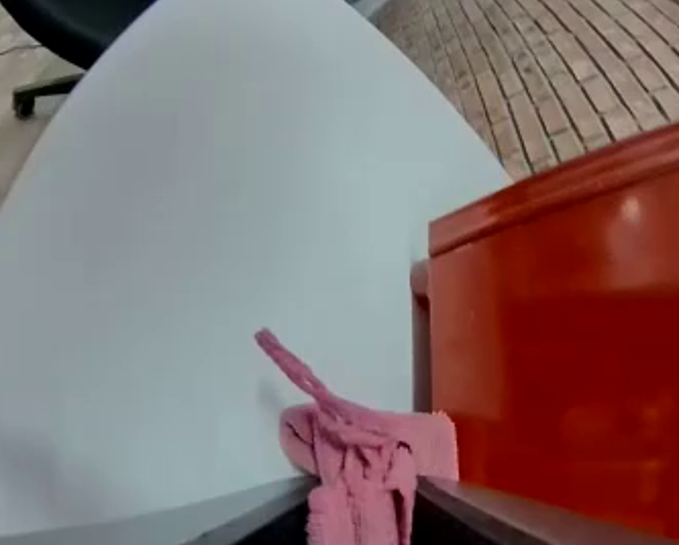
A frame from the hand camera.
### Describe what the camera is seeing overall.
The view looks down on a smooth white surface, with a pink fabric item at the gripper and a shiny red box-like object on the right. Beyond the white surface there is a brick-patterned area at the upper right and part of a dark wheeled chair at the upper left.

### What distance separates point (486, 86) from the pink cloth at (349, 454)? Give it in inches. Leave out the unit.
38.9

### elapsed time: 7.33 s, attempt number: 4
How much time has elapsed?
7.33 s

### Please give distance of point (355, 221) from point (641, 205). Give it in inches. Leave out the unit.
5.2

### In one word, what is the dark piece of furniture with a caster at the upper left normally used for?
Sitting

### the depth at the pink cloth at (349, 454)? Give it in inches. Leave out the unit.
3.4

### i need the depth for point (355, 221)
Give it in inches. Leave out the unit.
6.6

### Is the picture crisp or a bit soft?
The picture is a bit soft and lacks fine detail.

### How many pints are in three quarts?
There are six pints in three quarts.

